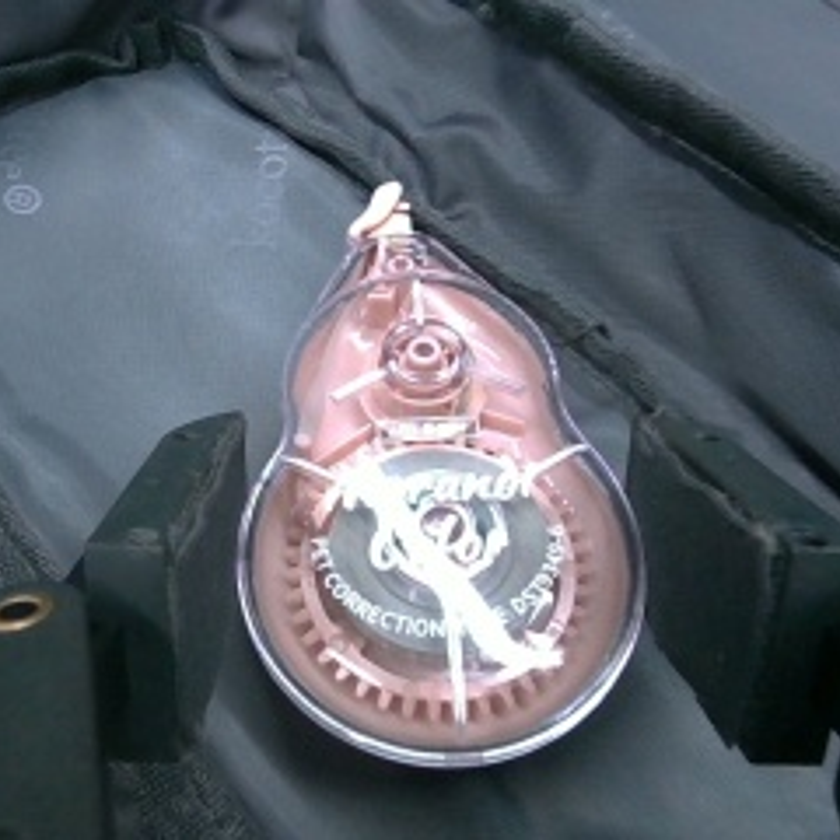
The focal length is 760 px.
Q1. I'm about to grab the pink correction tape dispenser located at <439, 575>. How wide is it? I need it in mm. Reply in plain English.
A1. Roughly 53 mm.

